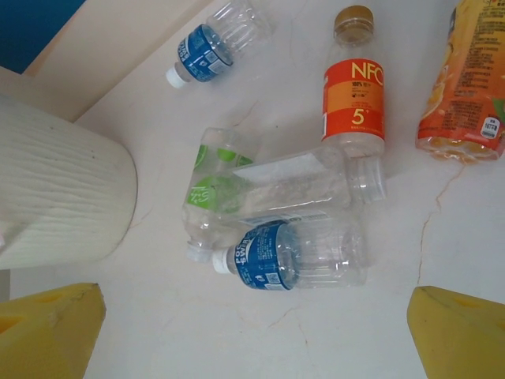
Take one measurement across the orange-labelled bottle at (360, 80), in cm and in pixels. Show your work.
Real size ≈ 5.4 cm
Opposite edges: (324, 81), (383, 80)
Size in pixels = √((383 - 324)² + (81 - 80)²) = 59 px
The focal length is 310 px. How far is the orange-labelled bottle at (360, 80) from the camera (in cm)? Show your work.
Depth = focal length × real size / size in pixels = 310 × 5.4 / 59 = 28.4 cm
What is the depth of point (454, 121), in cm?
23.2
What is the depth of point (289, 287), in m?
0.301
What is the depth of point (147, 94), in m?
0.539
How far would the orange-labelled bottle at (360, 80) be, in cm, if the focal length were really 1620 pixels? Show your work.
Depth = focal length × real size / size in pixels = 1620 × 5.4 / 59 = 148.3 cm
